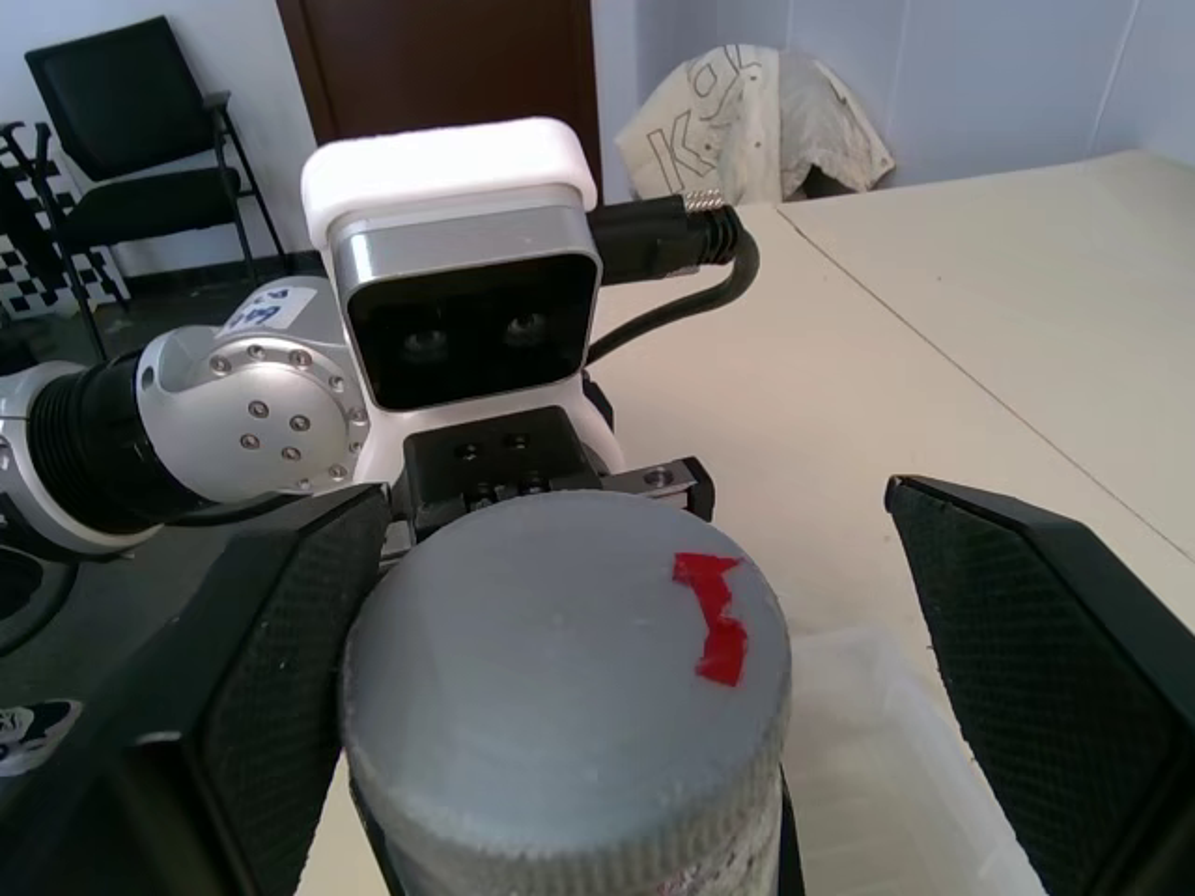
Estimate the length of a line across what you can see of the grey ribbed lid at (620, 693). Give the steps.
Real size ≈ 4.6 cm
Opposite edges: (342, 693), (788, 693)
Size in the image = 788 - 342 = 446 px
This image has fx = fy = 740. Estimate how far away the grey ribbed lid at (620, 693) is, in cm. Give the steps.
Distance from the camera = focal length * real size / size in the image = 740 * 4.6 / 446 = 7.6 cm
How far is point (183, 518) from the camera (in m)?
0.253
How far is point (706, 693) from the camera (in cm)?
7.1
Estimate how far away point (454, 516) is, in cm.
12.9
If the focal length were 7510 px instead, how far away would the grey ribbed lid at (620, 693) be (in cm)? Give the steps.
Distance from the camera = focal length * real size / size in the image = 7510 * 4.6 / 446 = 77.5 cm
